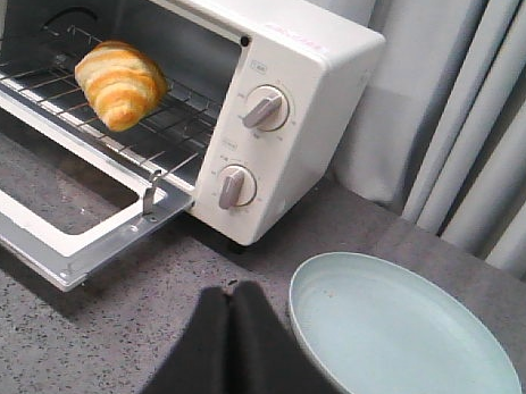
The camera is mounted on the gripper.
Does the width of the bread exceed 5 centimetres? True or false? True
